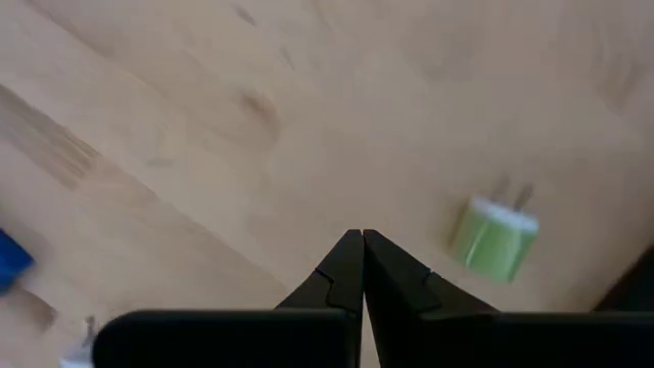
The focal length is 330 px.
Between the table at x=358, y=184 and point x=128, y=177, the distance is 13.1 cm.
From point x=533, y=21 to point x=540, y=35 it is 0.8 cm.
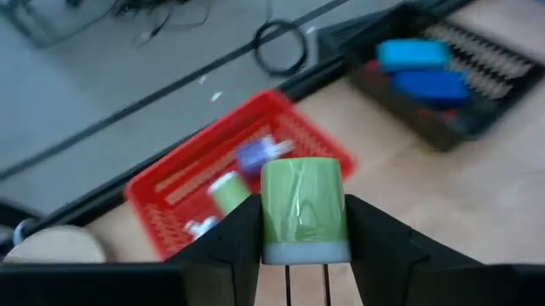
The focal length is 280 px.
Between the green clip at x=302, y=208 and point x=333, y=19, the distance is 178.1 cm.
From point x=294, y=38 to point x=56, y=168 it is 141.1 cm.
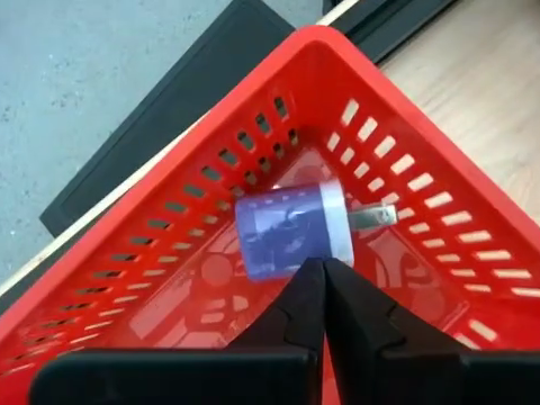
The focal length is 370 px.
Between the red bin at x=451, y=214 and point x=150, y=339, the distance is 11.9 cm.
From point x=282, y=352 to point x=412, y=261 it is 11.5 cm.
